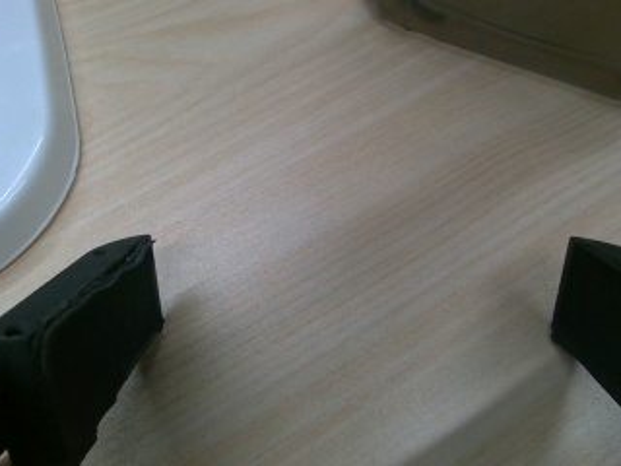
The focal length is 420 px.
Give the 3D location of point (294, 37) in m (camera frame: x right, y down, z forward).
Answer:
(-0.006, -0.067, 0.145)

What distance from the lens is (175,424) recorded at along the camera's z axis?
0.094 m

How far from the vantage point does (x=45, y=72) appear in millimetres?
135

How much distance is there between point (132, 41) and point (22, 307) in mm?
114

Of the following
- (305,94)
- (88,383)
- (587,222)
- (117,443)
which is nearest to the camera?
(88,383)

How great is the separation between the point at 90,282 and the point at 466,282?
0.085 metres

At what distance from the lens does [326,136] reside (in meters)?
0.127

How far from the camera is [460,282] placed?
0.106m

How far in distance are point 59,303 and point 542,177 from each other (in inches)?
4.78

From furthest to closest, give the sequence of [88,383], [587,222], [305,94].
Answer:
[305,94] > [587,222] > [88,383]

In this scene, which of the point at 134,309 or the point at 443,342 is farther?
the point at 443,342

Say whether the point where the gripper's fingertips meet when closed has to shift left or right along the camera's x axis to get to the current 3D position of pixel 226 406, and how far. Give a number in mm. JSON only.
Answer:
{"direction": "left", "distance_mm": 31}

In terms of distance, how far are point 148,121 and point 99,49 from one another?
0.125 feet

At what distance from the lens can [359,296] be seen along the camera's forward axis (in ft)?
0.346

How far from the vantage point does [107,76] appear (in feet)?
0.454

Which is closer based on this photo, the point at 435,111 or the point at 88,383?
the point at 88,383

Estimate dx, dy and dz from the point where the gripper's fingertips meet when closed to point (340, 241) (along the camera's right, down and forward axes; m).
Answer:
(-0.004, -0.005, -0.001)

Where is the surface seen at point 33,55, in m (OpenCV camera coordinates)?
(-0.090, -0.058, 0.138)

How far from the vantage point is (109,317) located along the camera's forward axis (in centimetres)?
7.1

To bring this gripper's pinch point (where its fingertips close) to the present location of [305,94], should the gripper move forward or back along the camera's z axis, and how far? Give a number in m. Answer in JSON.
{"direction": "forward", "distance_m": 0.021}

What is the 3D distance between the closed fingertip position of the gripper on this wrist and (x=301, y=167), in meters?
0.031

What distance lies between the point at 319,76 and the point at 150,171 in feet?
0.201

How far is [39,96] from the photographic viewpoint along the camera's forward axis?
0.426ft

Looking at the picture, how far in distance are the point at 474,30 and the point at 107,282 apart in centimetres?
14.0

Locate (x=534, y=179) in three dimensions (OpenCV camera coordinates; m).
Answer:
(0.064, -0.015, 0.119)

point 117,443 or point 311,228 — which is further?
point 311,228

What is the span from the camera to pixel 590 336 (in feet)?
0.248
